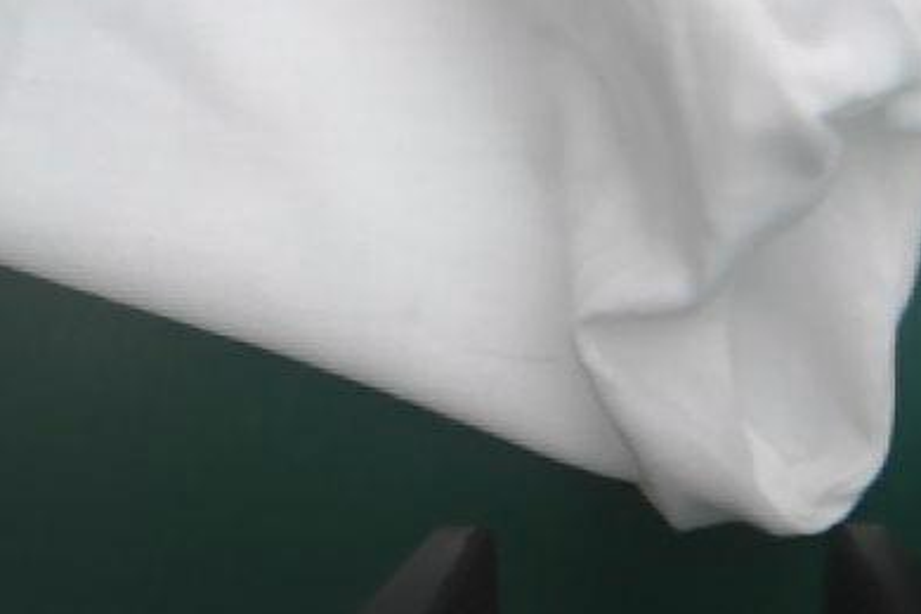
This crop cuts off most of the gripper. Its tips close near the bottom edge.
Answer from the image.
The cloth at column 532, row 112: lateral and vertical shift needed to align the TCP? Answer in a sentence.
The lateral and vertical move bringing the gripper in line with the cloth at column 532, row 112 is 1.5 cm left and 4.4 cm up.
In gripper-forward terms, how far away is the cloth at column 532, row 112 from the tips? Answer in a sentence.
Along where the gripper points, the separation between its tips and the cloth at column 532, row 112 is 4.5 cm.
